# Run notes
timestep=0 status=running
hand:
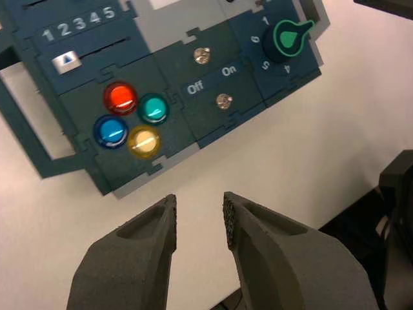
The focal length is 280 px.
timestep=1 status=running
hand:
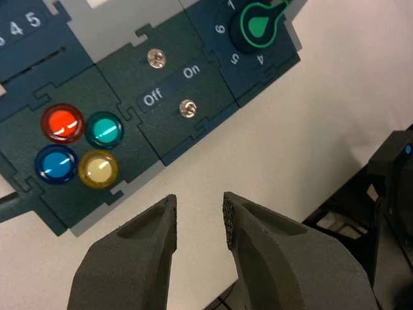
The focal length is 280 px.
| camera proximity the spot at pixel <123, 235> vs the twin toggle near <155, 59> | The spot at pixel <123, 235>. |
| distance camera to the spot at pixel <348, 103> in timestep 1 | 49.1 centimetres. |
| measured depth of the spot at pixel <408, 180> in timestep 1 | 37.9 centimetres. |
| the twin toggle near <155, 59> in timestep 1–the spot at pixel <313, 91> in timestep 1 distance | 29.2 centimetres. |
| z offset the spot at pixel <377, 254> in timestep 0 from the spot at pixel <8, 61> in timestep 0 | 21.2 centimetres. |
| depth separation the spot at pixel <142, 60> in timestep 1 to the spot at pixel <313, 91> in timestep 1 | 20.7 centimetres. |
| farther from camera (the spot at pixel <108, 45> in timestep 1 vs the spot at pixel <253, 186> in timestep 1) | The spot at pixel <253, 186> in timestep 1. |
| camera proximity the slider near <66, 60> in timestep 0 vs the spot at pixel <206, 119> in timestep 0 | The slider near <66, 60> in timestep 0. |
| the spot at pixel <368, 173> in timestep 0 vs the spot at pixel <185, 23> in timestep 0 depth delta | 25.5 centimetres. |
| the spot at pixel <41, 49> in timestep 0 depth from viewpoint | 23.1 centimetres. |
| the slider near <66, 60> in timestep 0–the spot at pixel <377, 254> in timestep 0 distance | 49.7 centimetres. |
